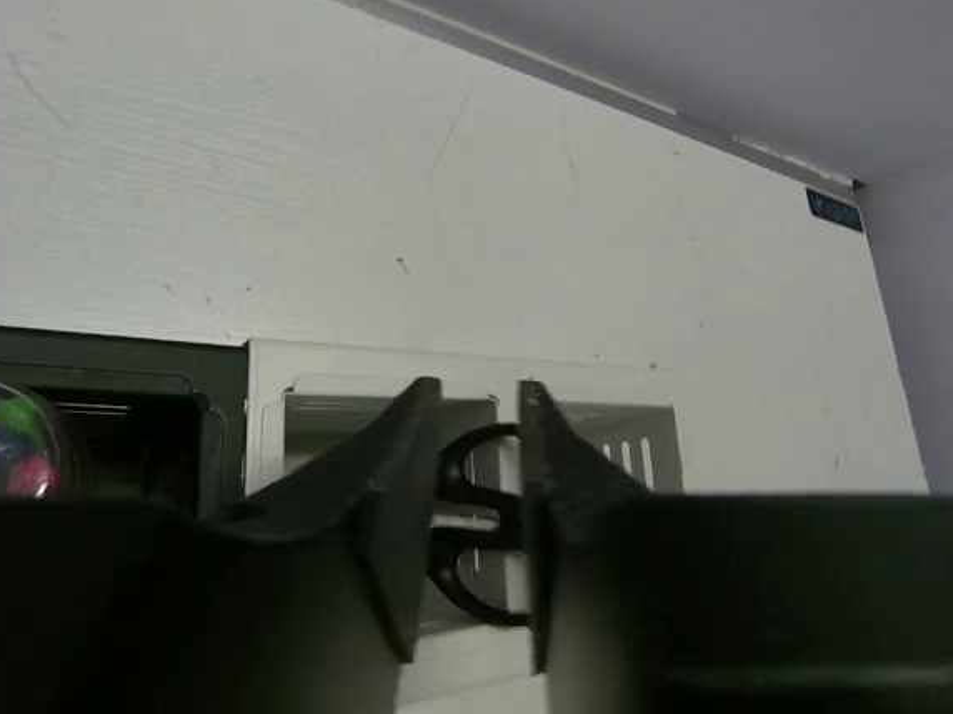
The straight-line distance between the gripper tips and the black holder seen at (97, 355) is 9.9cm.
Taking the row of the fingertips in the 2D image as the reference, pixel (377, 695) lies below it.
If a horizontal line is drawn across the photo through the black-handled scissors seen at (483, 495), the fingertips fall above it.
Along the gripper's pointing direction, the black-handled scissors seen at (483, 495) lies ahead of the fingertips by 1.1cm.
